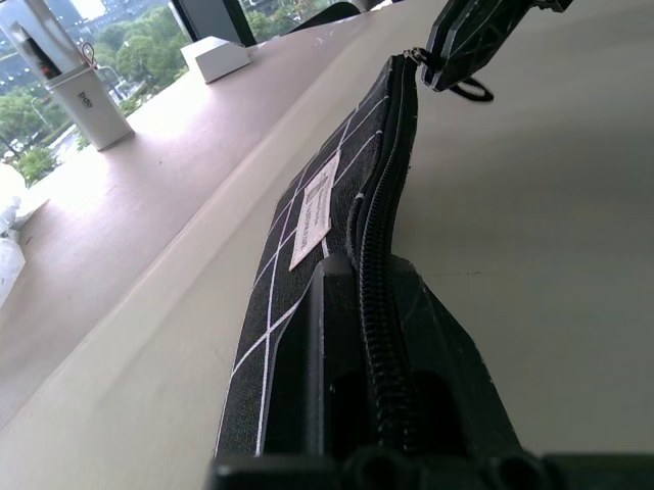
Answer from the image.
<question>Is the distance from the camera to point <293, 127> smaller than the distance from the camera to point <486, 301>?</question>
<answer>no</answer>
<question>Point <164, 301>: less than 110 millimeters from camera?</question>
<answer>no</answer>
<question>distance from point <95, 128> to point <293, 127>?</question>
<answer>295 millimeters</answer>
<question>What's the straight distance from point <338, 298> over to point <164, 301>?</question>
<answer>166 millimeters</answer>
<question>Relative to the camera, is point <474, 390> nearer than point <95, 128>?</question>
<answer>yes</answer>
<question>Point <235, 234> or point <338, 298>: which one is nearer the camera?</question>
<answer>point <338, 298></answer>
